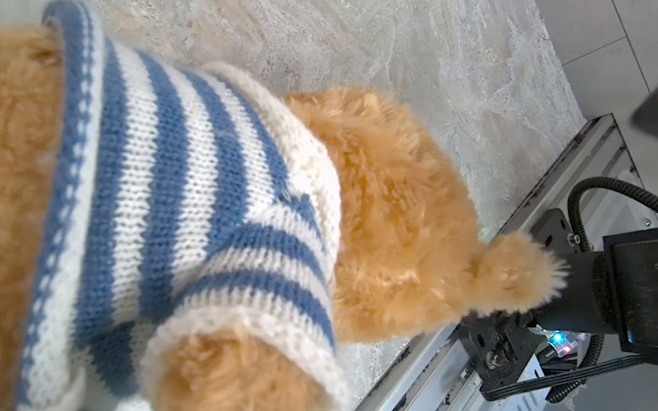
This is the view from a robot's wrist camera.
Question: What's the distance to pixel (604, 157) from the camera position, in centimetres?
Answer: I'd say 58.6 centimetres.

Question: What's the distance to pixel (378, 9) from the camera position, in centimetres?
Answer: I'd say 37.3 centimetres.

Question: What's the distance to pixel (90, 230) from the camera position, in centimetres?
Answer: I'd say 7.2 centimetres.

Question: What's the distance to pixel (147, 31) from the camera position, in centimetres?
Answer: I'd say 23.4 centimetres.

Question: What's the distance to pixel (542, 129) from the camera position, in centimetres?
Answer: I'd say 51.1 centimetres.

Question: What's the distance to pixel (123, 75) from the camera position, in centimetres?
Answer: I'd say 8.5 centimetres.

